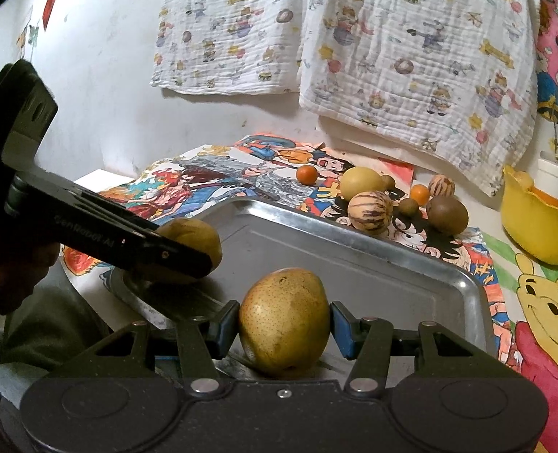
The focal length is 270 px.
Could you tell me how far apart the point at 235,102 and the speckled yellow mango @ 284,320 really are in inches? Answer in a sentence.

I get 25.1 inches.

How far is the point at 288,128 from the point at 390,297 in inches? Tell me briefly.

Around 19.1 inches, point to point.

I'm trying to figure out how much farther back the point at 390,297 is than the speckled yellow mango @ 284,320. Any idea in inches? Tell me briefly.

Roughly 4.2 inches.

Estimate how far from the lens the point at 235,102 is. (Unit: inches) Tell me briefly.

24.8 inches or so.

